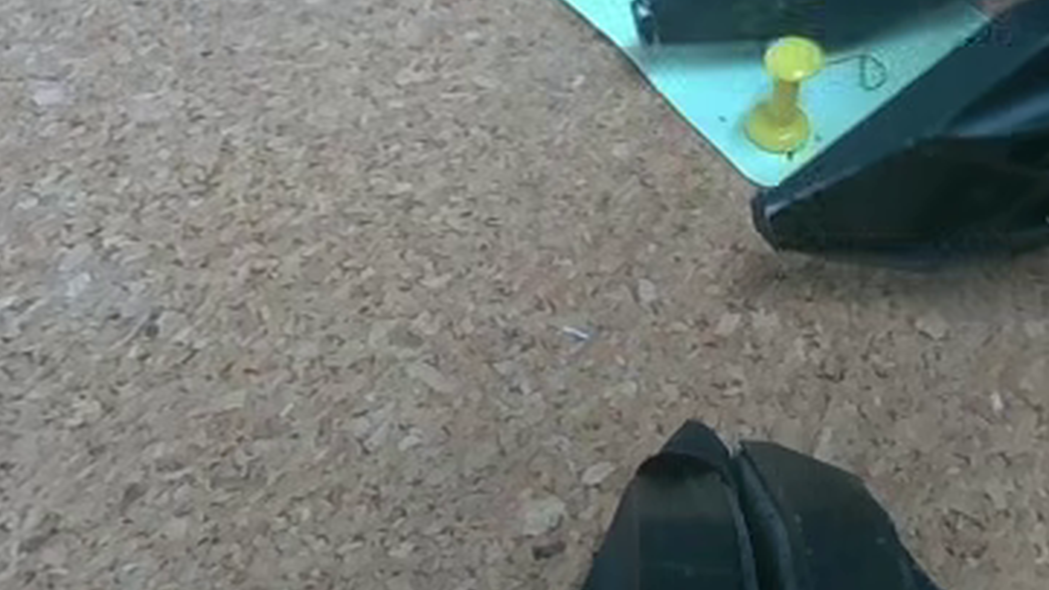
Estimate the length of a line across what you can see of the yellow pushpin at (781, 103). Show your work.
Real span ≈ 1.4 cm
Edges: (773, 149), (795, 38)
Span in the image = √((795 − 773)² + (149 − 38)²) = 113 px
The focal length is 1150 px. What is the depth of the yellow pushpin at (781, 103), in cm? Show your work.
Distance = focal length × real span ÷ span in the image = 1150 × 1.4 ÷ 113 = 14.2 cm
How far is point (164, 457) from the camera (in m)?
0.10
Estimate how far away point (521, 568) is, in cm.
10.0
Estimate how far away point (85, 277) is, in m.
0.12
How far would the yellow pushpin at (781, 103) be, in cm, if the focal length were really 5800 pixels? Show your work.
Distance = focal length × real span ÷ span in the image = 5800 × 1.4 ÷ 113 = 71.9 cm
